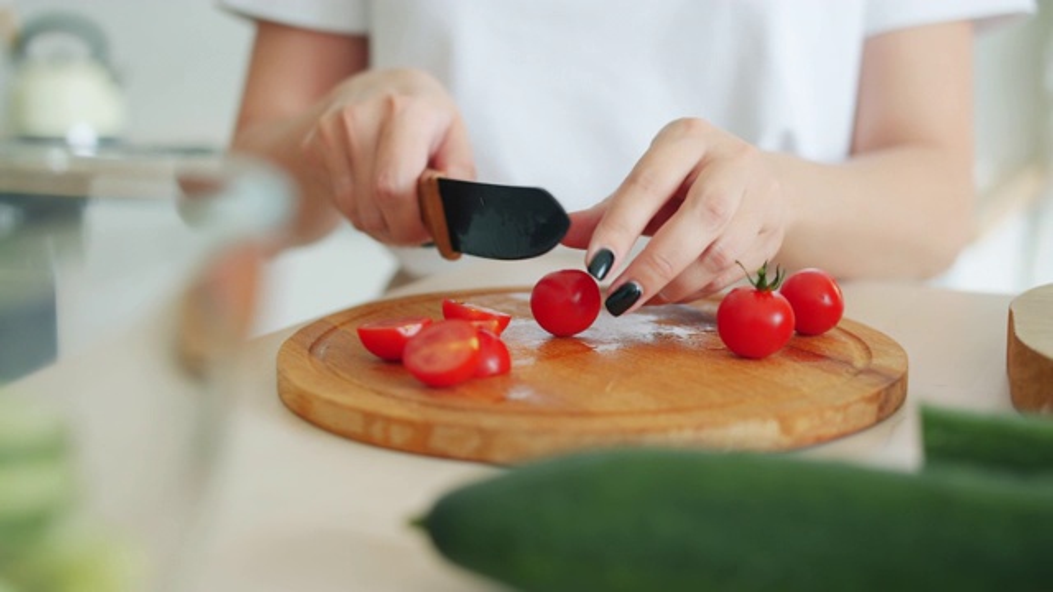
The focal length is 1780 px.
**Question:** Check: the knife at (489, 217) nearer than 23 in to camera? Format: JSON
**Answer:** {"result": false}

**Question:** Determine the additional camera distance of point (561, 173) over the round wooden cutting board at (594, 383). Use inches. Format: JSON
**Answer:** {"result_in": 19.9}

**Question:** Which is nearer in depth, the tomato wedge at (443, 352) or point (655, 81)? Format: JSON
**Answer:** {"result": "tomato wedge at (443, 352)"}

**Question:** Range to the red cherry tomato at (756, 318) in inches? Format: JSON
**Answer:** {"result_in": 33.9}

